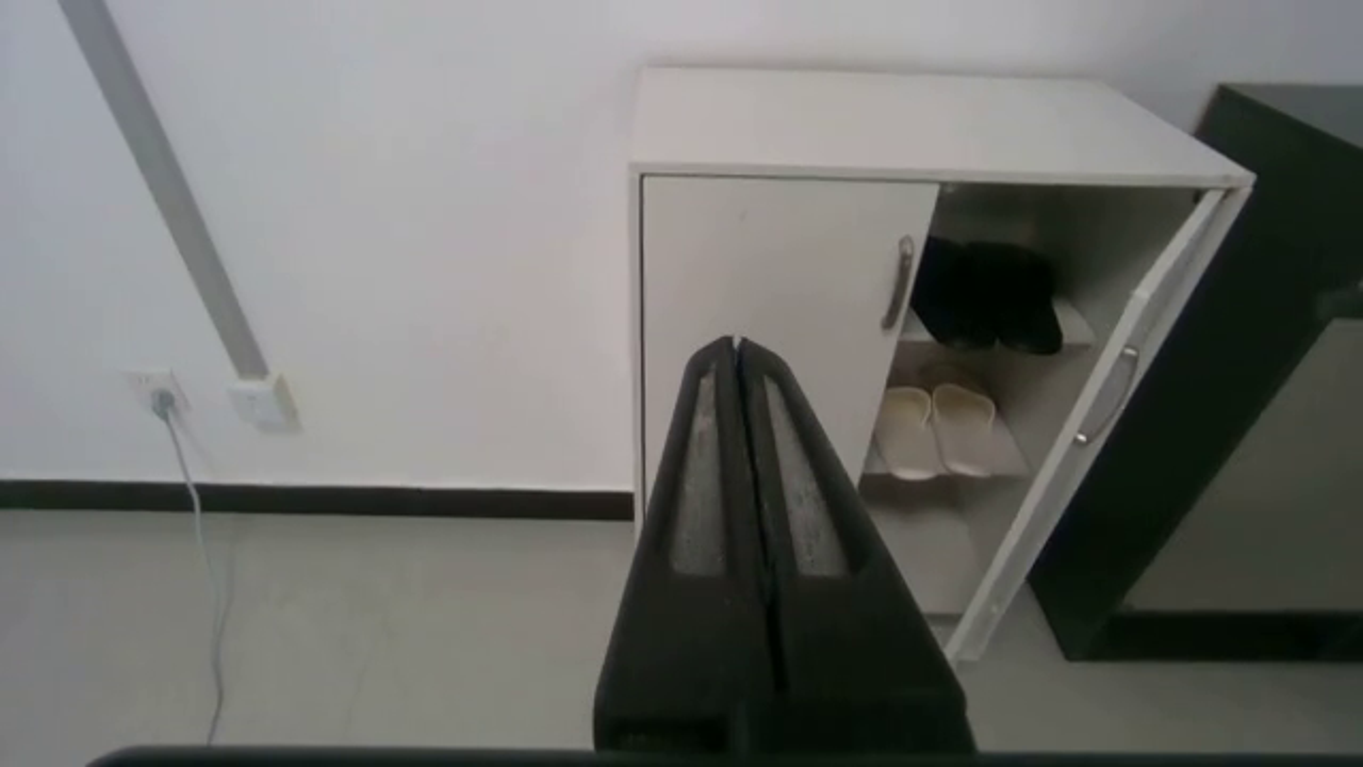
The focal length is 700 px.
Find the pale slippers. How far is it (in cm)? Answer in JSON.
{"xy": [950, 427], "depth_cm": 97.7}
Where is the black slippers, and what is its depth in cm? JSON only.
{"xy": [991, 297], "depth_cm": 82.4}
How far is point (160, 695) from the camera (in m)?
1.054
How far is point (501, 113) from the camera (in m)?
0.841
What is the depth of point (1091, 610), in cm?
104.8
